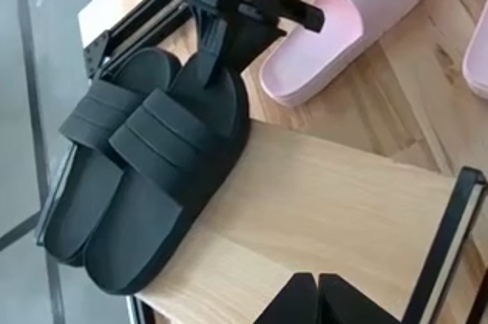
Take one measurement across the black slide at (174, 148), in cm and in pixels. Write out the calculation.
Physical span ≈ 23.2 cm
Opposite edges: (88, 272), (229, 71)
Apparent span = sqrt((229 - 88)^2 + (272 - 71)^2) = 246 px
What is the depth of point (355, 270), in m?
0.363
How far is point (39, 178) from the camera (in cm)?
244.2
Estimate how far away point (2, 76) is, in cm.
284.7
